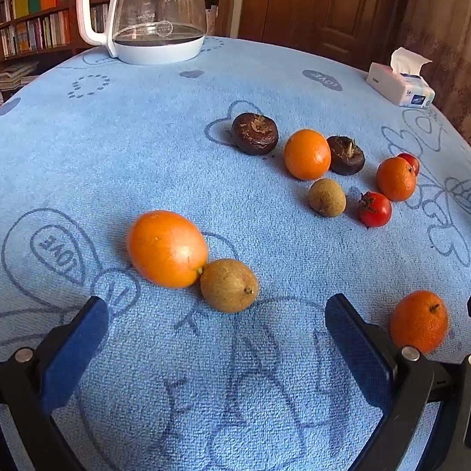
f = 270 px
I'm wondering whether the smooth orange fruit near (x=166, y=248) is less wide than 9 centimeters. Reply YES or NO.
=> YES
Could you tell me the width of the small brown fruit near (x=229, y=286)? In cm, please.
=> around 2.6 centimeters
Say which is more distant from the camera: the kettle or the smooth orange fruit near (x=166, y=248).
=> the kettle
